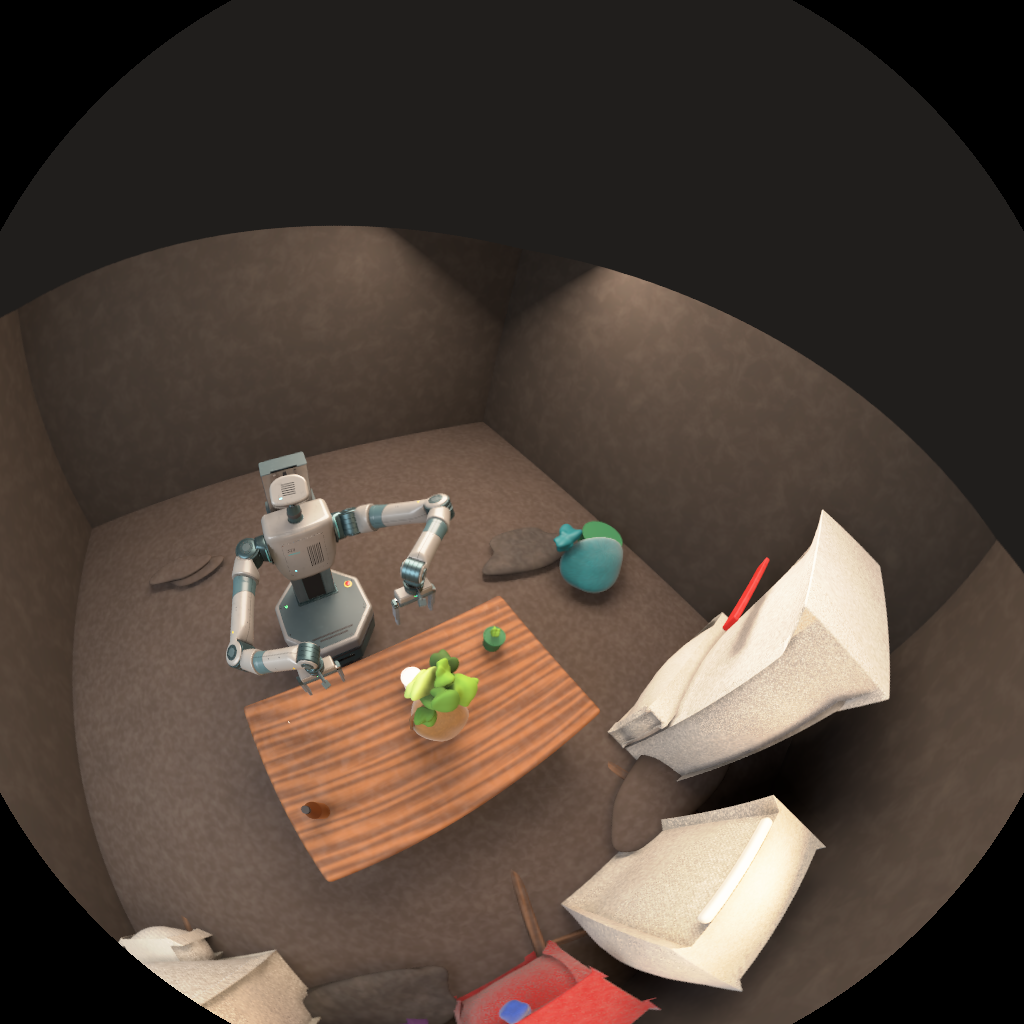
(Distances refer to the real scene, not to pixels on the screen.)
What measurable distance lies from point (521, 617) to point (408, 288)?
2891 millimetres

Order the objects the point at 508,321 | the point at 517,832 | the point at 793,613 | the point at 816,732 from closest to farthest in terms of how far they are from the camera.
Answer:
the point at 793,613 < the point at 517,832 < the point at 816,732 < the point at 508,321

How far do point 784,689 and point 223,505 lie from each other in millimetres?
3863

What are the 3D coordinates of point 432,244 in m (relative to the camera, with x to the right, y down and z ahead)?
(-0.700, -2.354, 2.419)

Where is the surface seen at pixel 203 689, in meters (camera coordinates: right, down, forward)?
(-1.798, 1.035, 1.300)

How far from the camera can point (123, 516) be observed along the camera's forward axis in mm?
1822

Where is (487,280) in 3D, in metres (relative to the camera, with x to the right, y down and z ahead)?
(-0.246, -2.323, 3.002)

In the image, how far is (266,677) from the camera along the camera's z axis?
1526 millimetres

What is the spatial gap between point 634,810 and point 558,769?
49.9 cm

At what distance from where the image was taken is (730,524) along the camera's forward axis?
2.276 metres

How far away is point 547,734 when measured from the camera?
128.9 cm

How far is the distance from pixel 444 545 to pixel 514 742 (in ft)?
5.435

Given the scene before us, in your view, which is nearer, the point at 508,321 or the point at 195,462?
the point at 195,462

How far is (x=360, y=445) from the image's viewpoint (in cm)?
337.8

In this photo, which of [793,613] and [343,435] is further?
[343,435]

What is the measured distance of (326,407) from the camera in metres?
2.869

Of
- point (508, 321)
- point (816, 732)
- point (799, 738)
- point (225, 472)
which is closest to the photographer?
point (816, 732)

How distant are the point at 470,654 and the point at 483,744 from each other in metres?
0.428

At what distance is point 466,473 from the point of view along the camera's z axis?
340.4cm

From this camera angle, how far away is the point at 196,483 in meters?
2.317

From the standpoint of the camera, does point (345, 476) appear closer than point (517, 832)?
No

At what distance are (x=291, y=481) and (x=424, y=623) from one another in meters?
1.321

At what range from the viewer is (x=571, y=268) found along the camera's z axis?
2.624 m
